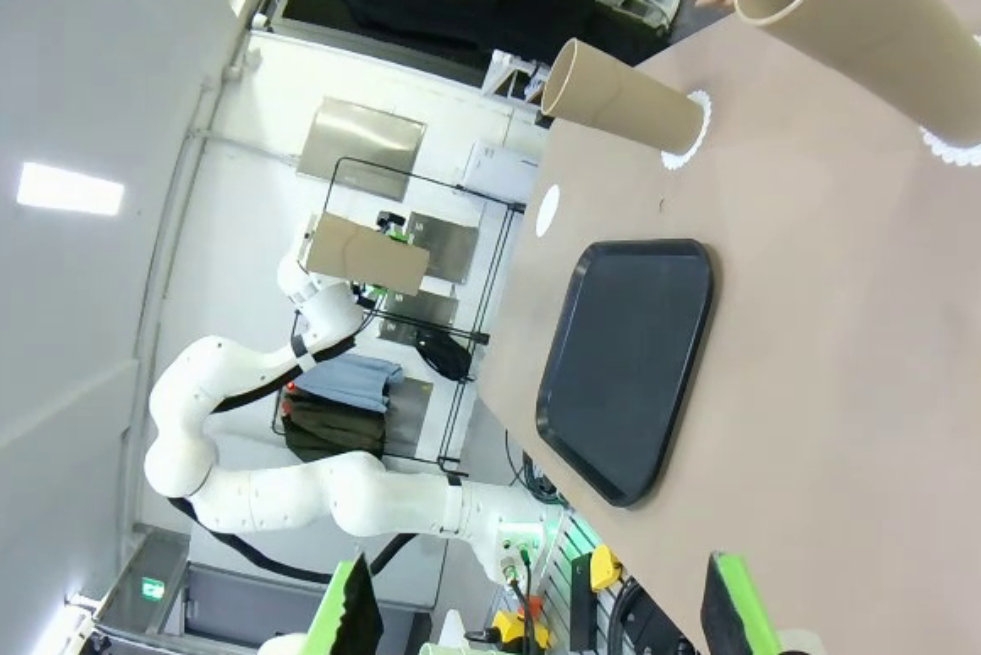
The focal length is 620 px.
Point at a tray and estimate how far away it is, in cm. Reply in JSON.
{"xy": [635, 368], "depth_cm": 62.3}
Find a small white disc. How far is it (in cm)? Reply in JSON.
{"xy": [545, 209], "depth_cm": 104.5}
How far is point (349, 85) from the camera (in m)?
3.927
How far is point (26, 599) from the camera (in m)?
2.533
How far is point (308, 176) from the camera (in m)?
3.985
